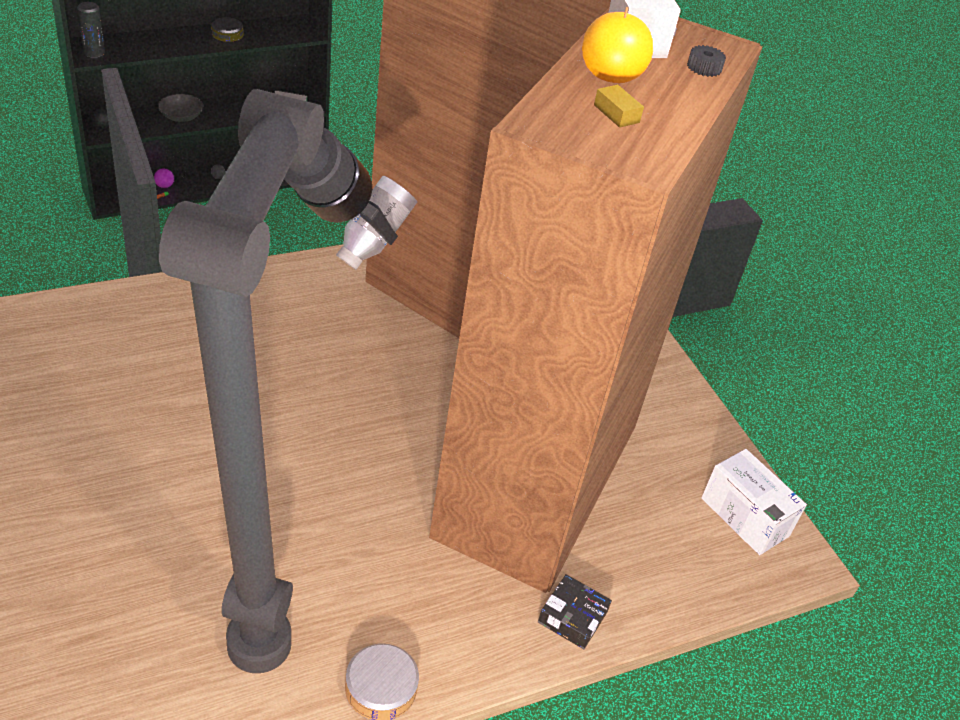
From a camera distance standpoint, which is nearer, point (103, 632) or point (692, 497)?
point (103, 632)

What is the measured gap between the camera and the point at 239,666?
125.6 cm

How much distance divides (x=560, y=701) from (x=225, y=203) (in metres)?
1.625

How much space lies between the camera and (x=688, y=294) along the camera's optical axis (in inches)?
119.84

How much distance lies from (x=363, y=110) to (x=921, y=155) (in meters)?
2.042

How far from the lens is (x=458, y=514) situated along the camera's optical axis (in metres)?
1.373

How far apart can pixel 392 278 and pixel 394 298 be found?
39mm

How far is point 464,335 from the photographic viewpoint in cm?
117.3

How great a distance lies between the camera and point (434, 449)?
5.072 feet

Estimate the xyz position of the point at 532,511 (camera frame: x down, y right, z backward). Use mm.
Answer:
(185, 64, -1304)

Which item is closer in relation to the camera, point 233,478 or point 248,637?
point 233,478

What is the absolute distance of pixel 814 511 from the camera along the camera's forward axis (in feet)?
8.630

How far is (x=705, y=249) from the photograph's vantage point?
9.626 feet

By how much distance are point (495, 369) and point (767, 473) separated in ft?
1.687

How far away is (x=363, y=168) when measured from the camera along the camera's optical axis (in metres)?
1.141

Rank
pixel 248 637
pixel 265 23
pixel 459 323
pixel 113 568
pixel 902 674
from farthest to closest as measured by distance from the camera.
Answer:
pixel 265 23 → pixel 902 674 → pixel 459 323 → pixel 113 568 → pixel 248 637

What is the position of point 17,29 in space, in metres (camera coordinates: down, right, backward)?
(-1.167, -1.633, -3.781)
